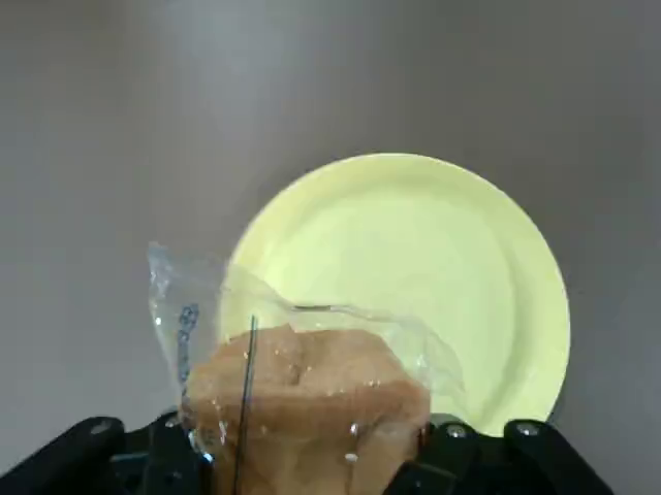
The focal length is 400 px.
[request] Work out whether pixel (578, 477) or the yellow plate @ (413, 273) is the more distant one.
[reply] yellow plate @ (413, 273)
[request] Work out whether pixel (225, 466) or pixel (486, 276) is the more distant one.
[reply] pixel (486, 276)
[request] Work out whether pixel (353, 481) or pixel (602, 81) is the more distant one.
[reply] pixel (602, 81)
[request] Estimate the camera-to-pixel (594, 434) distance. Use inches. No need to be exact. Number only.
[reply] 9
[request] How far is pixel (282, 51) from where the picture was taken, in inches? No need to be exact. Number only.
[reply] 10
